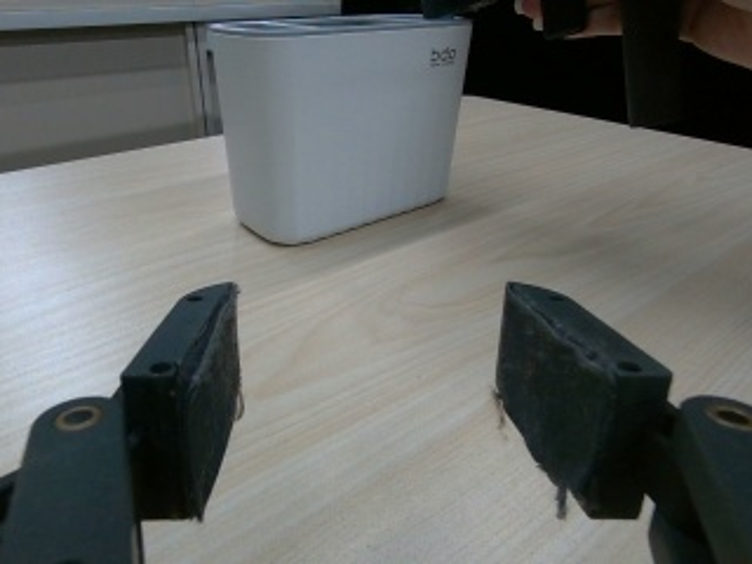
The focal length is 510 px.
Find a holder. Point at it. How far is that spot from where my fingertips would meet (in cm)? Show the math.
Where the fingertips would meet: pixel (372, 315), depth ≈ 11.4 cm
Holder: pixel (337, 116), depth ≈ 26.5 cm
Ahead = object depth - fingertip depth = 26.5 - 11.4 = 15.1 cm
Right of the fingertips ≈ -0.5 cm
Down from the fingertips ≈ -9.4 cm
Straight-line distance = sqrt(ahead^2 + right^2 + down^2) = sqrt(15.1^2 + (-0.5)^2 + (-9.4)^2) = 17.8 cm
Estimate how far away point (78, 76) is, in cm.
141.5
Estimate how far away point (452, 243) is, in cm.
29.9
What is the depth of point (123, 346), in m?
0.213
